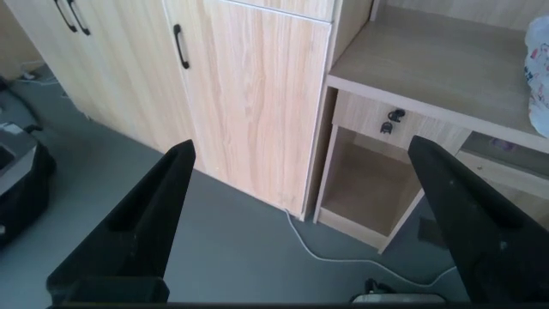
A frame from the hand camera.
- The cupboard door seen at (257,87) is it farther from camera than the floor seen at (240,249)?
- No
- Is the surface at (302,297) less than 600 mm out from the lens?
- No
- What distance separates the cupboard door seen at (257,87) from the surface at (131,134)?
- About 834 mm
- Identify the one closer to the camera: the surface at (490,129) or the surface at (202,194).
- The surface at (490,129)
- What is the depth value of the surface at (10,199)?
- About 1006 mm
